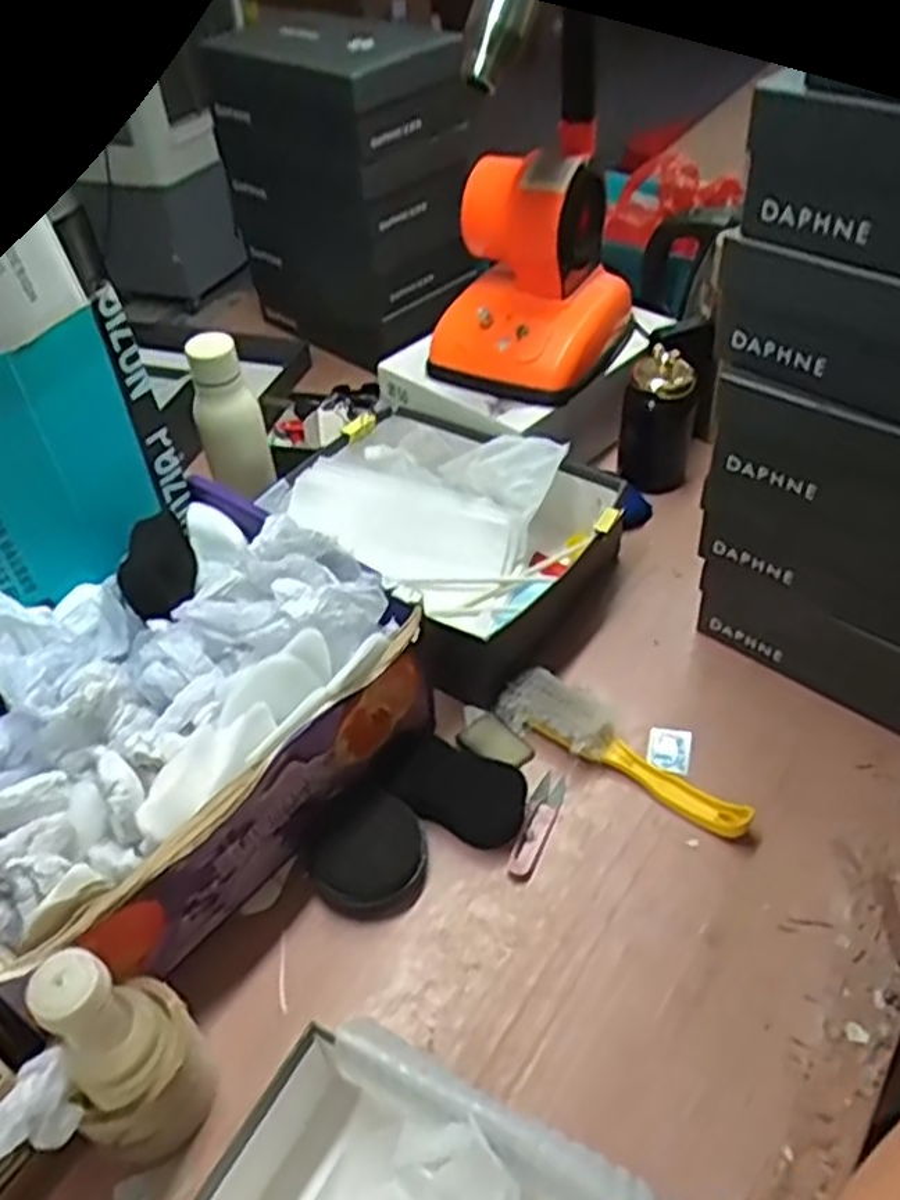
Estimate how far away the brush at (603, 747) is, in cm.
76.8
